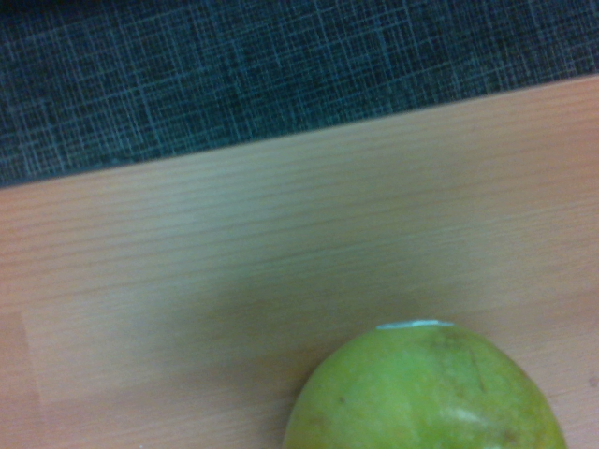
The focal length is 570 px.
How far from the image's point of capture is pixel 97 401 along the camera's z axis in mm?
160

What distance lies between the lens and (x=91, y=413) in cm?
16.0

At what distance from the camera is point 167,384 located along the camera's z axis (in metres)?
0.160

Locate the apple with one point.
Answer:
(426, 389)

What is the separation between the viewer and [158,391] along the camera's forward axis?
160 millimetres

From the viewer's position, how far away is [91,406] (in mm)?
160
